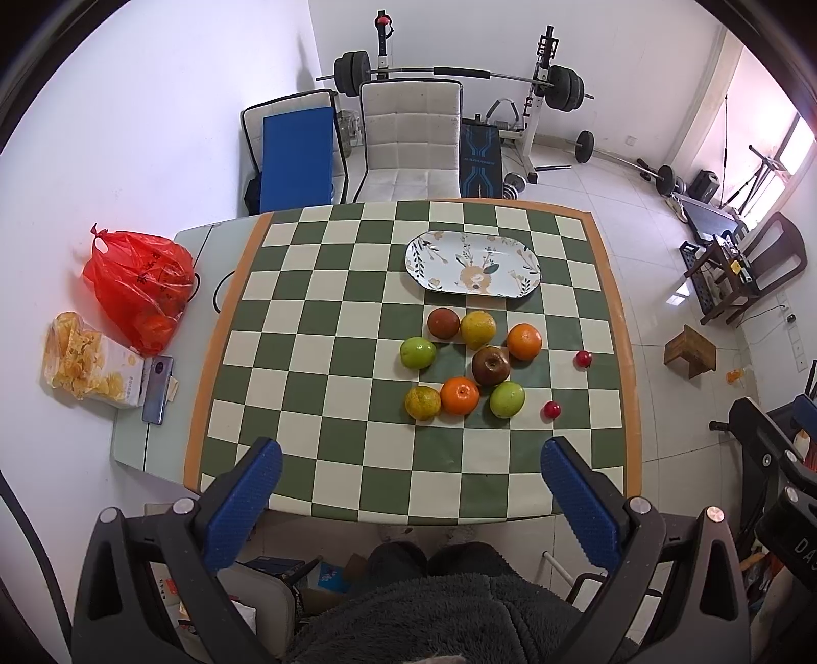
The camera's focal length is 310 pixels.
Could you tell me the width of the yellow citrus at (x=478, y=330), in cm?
6.5cm
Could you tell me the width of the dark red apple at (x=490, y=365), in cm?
6.5cm
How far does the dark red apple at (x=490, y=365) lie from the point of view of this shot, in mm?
498mm
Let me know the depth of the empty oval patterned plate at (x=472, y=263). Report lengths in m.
0.633m
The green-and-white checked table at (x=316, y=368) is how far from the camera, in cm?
55.9cm
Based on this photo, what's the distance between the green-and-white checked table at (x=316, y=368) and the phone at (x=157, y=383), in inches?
16.2in
